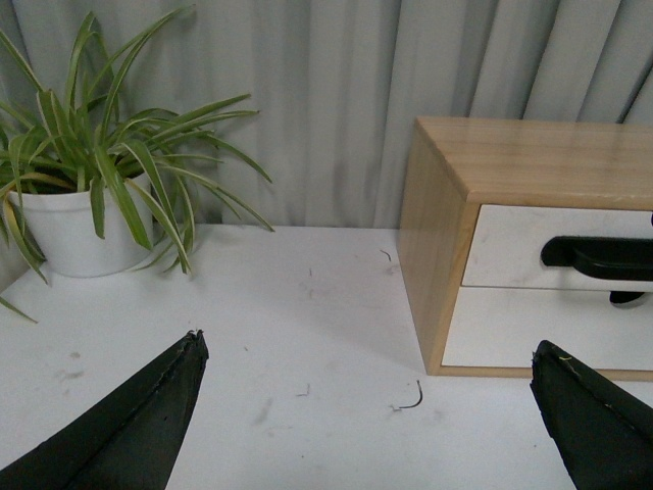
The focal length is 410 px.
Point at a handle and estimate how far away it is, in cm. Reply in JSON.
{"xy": [601, 255], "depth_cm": 32.9}
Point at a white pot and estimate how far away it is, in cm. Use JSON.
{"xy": [72, 230], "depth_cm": 50.1}
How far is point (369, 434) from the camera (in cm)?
36.9
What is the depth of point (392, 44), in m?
0.543
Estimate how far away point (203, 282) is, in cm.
55.7
